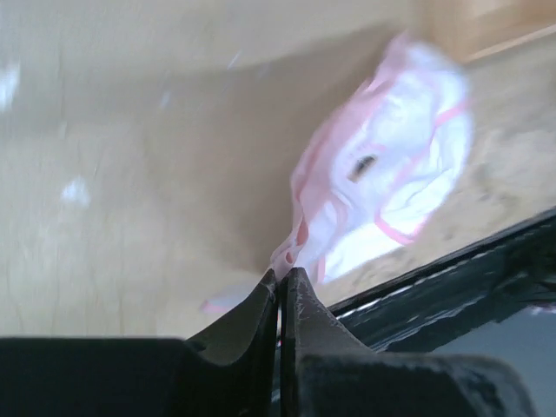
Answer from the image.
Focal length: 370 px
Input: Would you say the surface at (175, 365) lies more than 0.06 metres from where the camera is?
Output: no
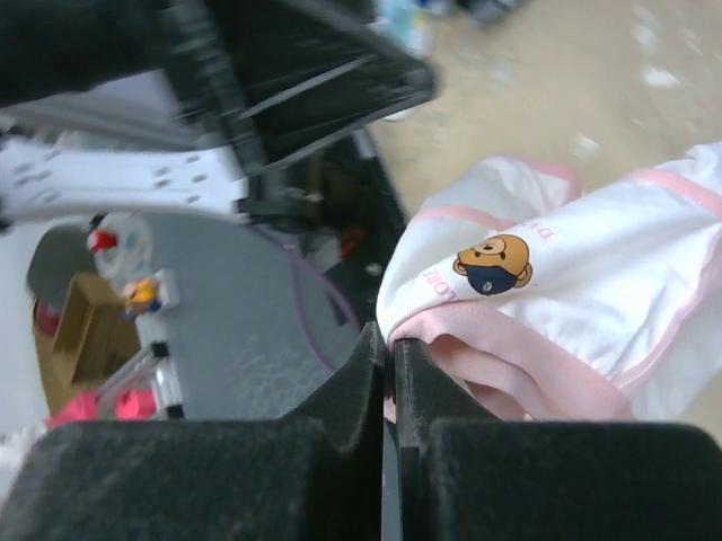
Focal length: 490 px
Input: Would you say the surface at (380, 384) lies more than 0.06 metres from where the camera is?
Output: yes
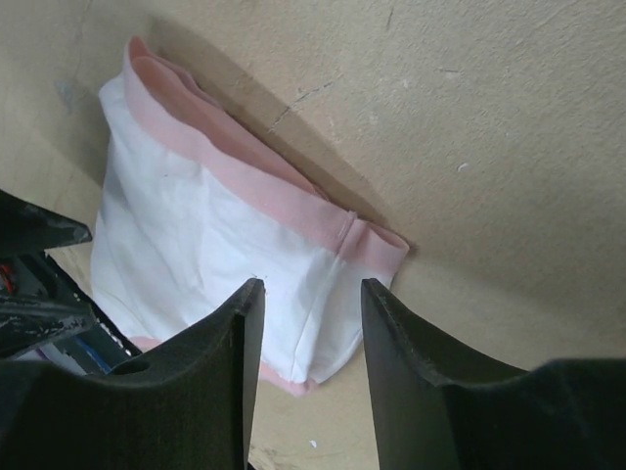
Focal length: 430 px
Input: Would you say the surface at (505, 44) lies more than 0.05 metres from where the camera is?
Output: yes
